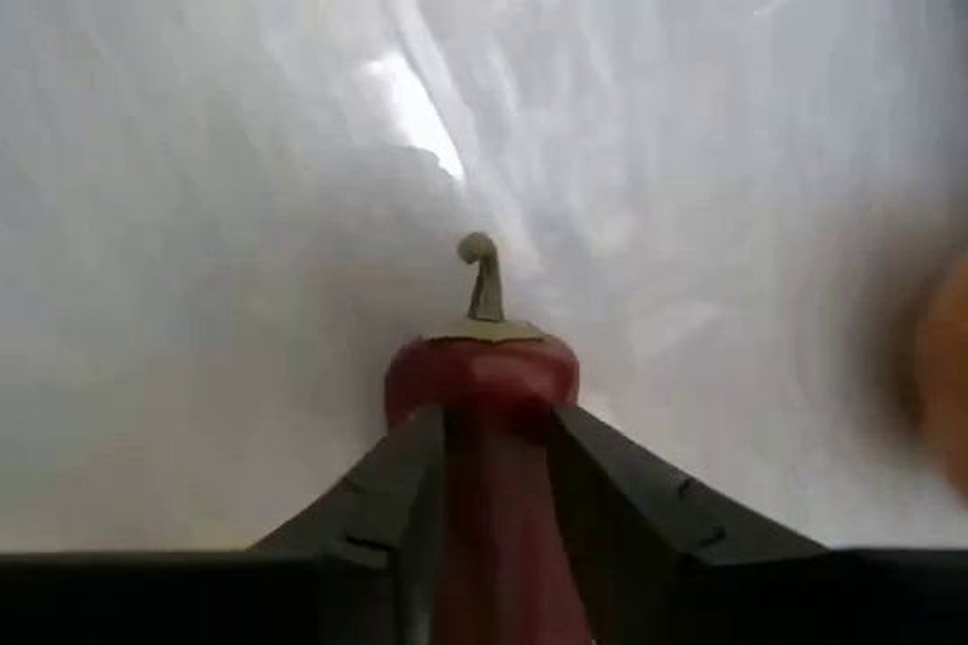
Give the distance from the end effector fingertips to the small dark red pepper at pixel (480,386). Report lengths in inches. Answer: ~0.5 in
